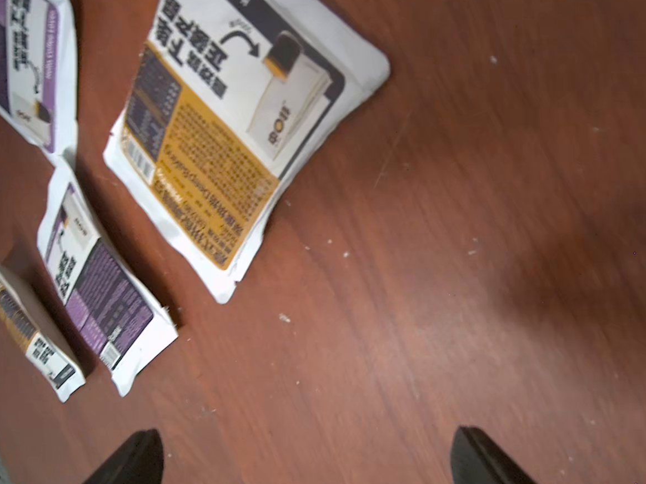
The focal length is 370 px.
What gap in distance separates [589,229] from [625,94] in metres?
0.032

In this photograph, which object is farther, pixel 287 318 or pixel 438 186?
pixel 287 318

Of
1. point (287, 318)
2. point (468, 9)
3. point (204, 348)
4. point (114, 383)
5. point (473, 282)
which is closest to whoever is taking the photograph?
point (468, 9)

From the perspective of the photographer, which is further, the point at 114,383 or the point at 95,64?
the point at 114,383

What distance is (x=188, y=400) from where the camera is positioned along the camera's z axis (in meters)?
0.224

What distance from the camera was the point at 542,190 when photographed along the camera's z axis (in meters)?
0.105

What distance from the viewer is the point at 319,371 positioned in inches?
6.47

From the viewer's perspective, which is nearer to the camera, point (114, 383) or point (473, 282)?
point (473, 282)

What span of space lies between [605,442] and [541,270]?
5.3cm

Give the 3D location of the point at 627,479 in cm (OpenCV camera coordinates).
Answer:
(9.1, 6.6, 11.6)

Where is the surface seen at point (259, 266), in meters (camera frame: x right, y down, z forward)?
(-0.029, 0.010, 0.165)

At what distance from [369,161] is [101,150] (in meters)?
0.155

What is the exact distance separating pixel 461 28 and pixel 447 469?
0.143 m

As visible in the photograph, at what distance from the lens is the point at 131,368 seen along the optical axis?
22.7 cm

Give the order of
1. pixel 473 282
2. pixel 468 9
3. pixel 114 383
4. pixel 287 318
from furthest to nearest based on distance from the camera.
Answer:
pixel 114 383, pixel 287 318, pixel 473 282, pixel 468 9

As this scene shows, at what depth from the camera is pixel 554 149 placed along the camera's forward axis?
0.101m

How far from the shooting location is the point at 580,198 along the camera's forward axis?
0.102 metres

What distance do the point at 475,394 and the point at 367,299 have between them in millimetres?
47

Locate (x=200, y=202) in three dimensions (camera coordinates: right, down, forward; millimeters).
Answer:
(-52, -15, 156)

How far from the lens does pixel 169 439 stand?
249 mm

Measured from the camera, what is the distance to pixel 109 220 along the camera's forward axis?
0.213 metres

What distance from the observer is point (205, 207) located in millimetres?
155

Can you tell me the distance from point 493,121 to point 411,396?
9.6cm
